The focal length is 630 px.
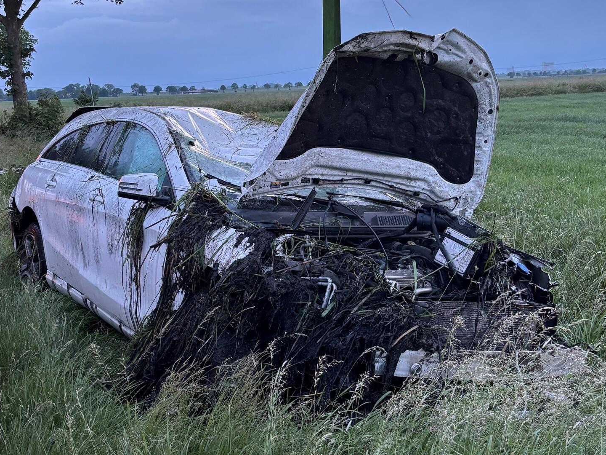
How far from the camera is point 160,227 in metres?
3.76

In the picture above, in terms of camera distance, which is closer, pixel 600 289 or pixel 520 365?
pixel 520 365

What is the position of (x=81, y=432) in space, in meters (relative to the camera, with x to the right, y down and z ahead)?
(-1.00, 0.92, 2.83)

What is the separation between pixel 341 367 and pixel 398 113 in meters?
1.81

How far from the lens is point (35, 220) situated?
5870mm

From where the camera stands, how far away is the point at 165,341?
3.31 meters

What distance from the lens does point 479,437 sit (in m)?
2.42

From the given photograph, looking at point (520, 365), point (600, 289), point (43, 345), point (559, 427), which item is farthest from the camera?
point (600, 289)

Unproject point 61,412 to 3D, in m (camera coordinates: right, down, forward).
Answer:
(-1.13, 0.86, 2.92)

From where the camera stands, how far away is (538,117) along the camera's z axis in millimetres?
33628

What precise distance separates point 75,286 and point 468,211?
117 inches

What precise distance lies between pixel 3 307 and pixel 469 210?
11.3 feet

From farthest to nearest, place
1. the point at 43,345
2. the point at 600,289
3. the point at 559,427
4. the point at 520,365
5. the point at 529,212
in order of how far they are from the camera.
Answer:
the point at 529,212
the point at 600,289
the point at 43,345
the point at 520,365
the point at 559,427

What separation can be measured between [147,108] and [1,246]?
2.97 metres

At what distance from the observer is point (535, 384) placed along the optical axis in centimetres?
267

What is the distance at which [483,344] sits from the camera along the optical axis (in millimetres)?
3078

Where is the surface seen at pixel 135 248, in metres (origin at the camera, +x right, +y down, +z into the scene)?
(-1.04, 0.13, 3.89)

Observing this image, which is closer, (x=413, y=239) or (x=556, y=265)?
(x=413, y=239)

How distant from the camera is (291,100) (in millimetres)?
52963

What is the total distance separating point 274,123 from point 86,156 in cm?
167

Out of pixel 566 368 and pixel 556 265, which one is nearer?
pixel 566 368

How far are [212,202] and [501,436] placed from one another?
2.01 m

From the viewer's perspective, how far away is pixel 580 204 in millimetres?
8233
